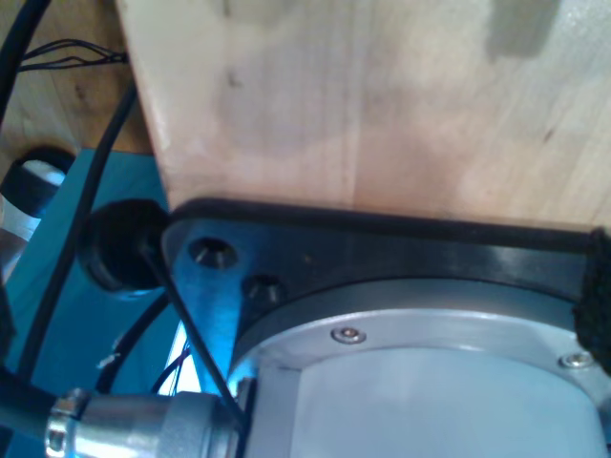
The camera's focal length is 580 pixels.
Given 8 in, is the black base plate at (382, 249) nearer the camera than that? Yes
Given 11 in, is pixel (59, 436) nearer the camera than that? Yes
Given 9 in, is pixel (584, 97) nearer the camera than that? Yes
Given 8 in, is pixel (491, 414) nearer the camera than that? Yes
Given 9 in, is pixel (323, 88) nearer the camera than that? Yes
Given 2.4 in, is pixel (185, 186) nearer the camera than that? No
